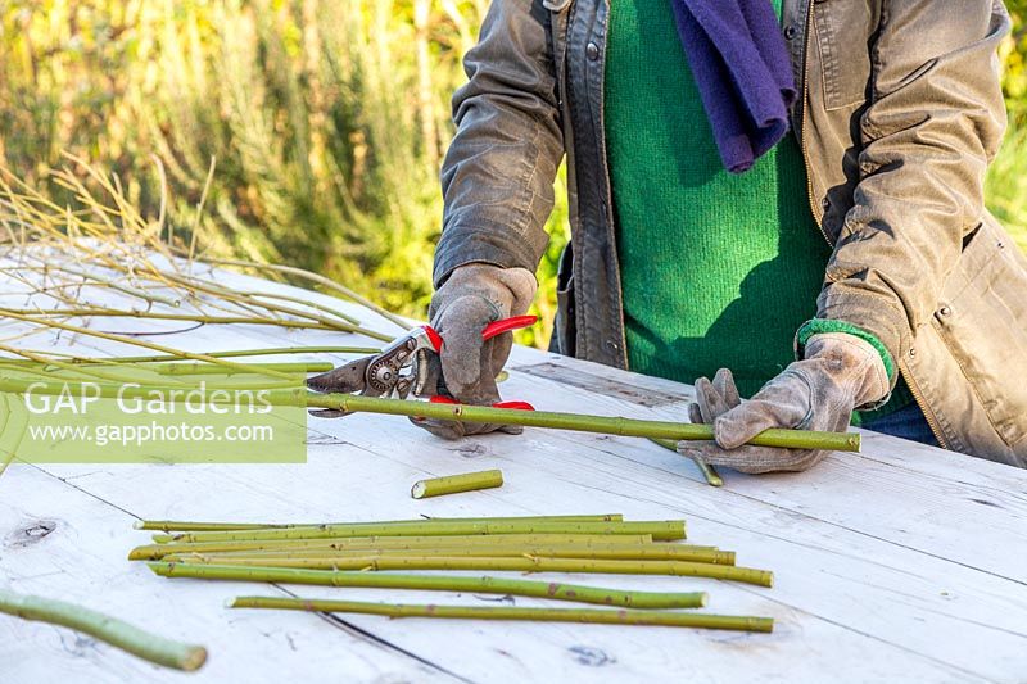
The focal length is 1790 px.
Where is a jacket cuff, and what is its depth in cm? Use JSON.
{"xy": [482, 249], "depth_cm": 162.2}
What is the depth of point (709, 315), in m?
1.779
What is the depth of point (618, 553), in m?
1.163
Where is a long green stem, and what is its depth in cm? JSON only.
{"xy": [509, 565], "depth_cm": 114.8}
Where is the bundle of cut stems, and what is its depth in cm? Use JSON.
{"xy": [458, 556], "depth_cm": 115.4}
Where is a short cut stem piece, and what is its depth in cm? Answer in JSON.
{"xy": [431, 583], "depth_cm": 111.9}
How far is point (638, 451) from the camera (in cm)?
141.4
